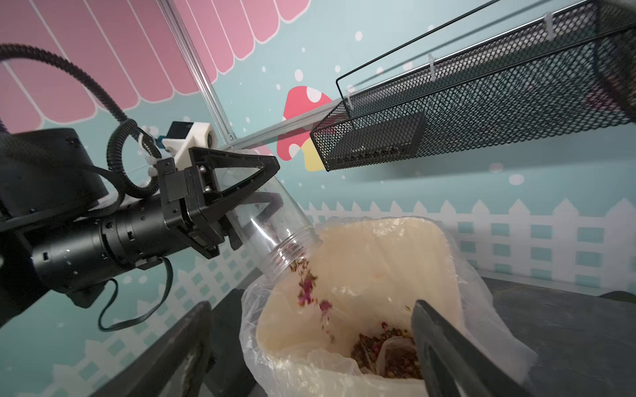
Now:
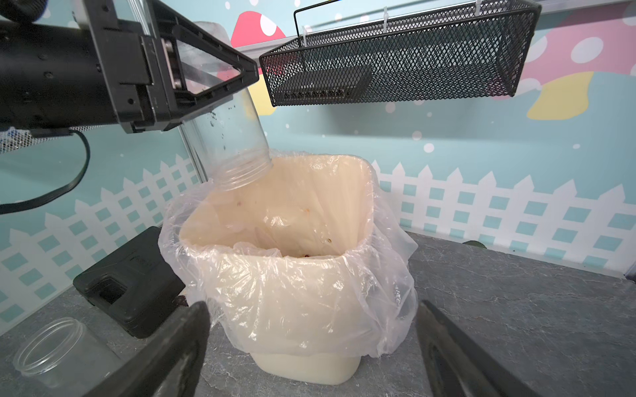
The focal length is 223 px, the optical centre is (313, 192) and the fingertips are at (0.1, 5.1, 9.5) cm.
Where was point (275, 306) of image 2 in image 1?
out of view
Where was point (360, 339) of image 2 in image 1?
out of view
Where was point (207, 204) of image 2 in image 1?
[277, 294]
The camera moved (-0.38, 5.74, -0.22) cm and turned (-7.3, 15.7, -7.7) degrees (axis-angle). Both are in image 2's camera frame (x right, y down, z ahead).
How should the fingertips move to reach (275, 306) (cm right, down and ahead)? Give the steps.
Match in image 1: out of view, so can't triangulate
Depth ~ 17.7 cm
Right of the camera ~ -3.0 cm
Down from the camera ~ 8.5 cm
From the fingertips = (right, down, depth) - fingertips = (-3.0, 8.5, 17.7) - (0.1, 5.1, 9.5) = (-3.1, 3.4, 8.2) cm
Is that point where the fingertips would close? no
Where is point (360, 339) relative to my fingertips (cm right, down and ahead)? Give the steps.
Match in image 1: out of view, so can't triangulate
Depth ~ 17.6 cm
Right of the camera ~ 3.7 cm
Down from the camera ~ 10.9 cm
From the fingertips = (right, down, depth) - fingertips = (3.7, 10.9, 17.6) - (0.1, 5.1, 9.5) = (3.6, 5.8, 8.1) cm
Is that point where the fingertips would close? no
